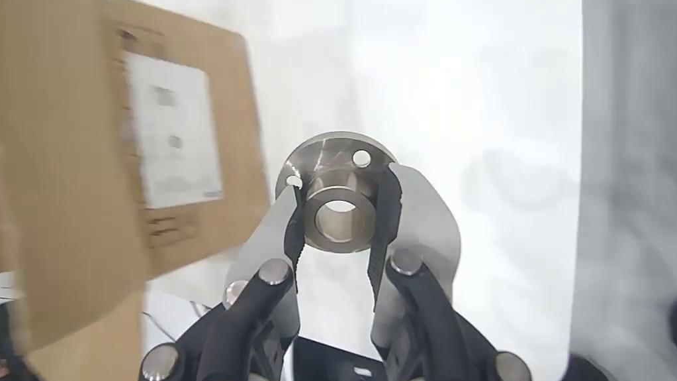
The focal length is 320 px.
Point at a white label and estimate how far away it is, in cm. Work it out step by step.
Location: (173, 130)
Edge pixels: (164, 60), (184, 204)
Apparent span = √((184 - 164)² + (204 - 60)²) = 145 px
Real span ≈ 13.0 cm
Distance = focal length · real span / apparent span = 320 · 13.0 / 145 = 28.7 cm
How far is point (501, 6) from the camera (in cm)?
23.2
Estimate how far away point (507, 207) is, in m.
0.252
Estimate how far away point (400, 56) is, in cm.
27.9
